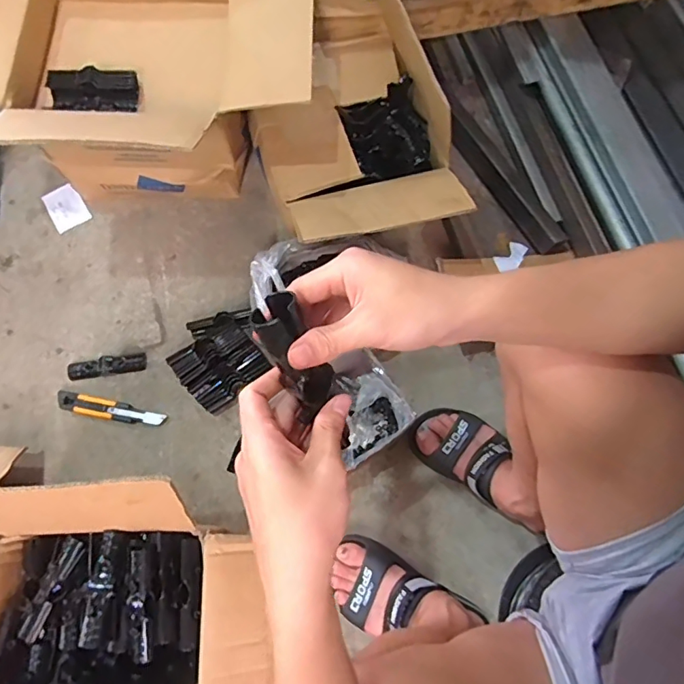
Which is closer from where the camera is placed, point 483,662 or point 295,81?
point 483,662

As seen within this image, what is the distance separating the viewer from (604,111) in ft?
2.972

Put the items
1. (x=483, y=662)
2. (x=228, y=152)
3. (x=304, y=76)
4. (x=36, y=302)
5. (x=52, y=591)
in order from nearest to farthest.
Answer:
(x=483, y=662)
(x=52, y=591)
(x=304, y=76)
(x=228, y=152)
(x=36, y=302)

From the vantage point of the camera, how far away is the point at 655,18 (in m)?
0.968

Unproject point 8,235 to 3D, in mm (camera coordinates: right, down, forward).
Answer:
(-638, -203, 955)

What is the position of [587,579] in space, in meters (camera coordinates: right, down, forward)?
(0.261, 0.253, 0.531)

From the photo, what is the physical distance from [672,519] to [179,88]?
0.834 meters

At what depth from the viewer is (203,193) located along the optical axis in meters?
0.939

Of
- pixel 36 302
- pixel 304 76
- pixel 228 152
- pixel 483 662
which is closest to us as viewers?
pixel 483 662

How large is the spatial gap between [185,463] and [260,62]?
24.78 inches

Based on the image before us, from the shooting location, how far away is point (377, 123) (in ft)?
2.801

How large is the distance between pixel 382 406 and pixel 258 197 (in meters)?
0.465

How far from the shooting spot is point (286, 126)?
84.3 cm

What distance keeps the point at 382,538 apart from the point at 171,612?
0.317 m

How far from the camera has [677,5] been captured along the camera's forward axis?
97.7 cm

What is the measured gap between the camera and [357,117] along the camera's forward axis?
0.851 m

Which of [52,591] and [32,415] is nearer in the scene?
[52,591]

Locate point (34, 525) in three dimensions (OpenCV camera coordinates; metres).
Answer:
(-0.387, 0.231, 0.628)

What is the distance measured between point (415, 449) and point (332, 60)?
0.694 m

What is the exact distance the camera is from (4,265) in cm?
93.5

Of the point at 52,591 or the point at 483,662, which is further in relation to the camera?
the point at 52,591

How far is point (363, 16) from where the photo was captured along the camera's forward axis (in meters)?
0.861

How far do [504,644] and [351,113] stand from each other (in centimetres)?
78.8
